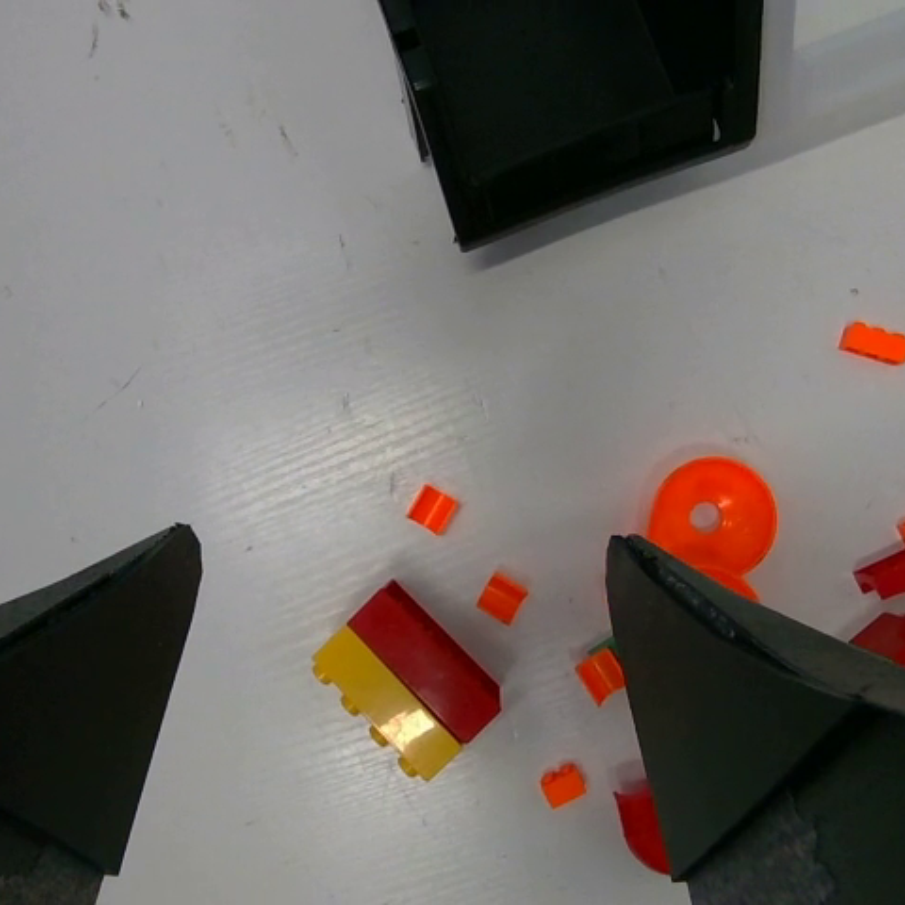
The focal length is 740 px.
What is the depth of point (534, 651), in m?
0.30
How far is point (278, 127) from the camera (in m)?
0.32
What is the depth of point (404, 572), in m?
0.31
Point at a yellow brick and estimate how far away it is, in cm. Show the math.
Pixel: (345, 664)
Endpoints: (326, 644), (442, 768)
Size in the image = √((442 − 326)² + (768 − 644)²) = 170 px
True size ≈ 6.3 cm
Depth = focal length × true size ÷ size in the image = 740 × 6.3 ÷ 170 = 27.4 cm
